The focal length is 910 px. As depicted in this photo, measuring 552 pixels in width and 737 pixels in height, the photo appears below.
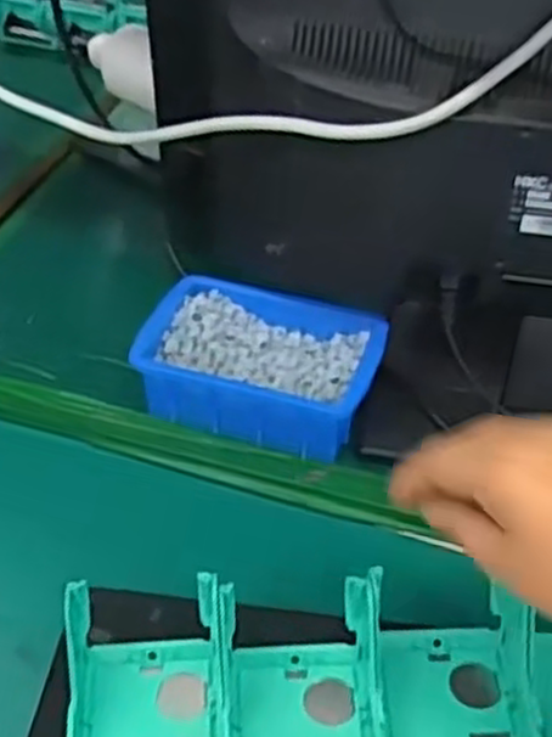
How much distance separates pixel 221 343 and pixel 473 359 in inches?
6.41

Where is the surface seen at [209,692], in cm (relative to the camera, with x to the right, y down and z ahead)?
(-3.4, 16.7, 45.3)

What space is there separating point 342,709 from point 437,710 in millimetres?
48

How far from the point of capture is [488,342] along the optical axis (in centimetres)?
56.3

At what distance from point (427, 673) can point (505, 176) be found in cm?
27.1

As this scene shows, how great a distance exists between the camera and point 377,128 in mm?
515

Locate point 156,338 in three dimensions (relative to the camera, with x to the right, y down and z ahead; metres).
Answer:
(-0.077, -0.018, 0.588)

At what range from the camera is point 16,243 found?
749 millimetres

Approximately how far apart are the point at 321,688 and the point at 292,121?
315mm

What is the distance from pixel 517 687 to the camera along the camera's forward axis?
0.454 m

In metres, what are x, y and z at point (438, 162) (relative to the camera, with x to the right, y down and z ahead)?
(0.090, -0.113, 0.519)

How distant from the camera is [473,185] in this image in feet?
1.703

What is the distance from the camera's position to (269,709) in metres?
0.450

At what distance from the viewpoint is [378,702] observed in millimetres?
436

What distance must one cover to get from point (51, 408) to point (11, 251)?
174 mm

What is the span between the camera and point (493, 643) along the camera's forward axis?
47.3cm

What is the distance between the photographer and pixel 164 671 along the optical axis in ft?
1.525

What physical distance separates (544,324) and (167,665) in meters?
0.296

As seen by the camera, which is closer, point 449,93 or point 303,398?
point 449,93
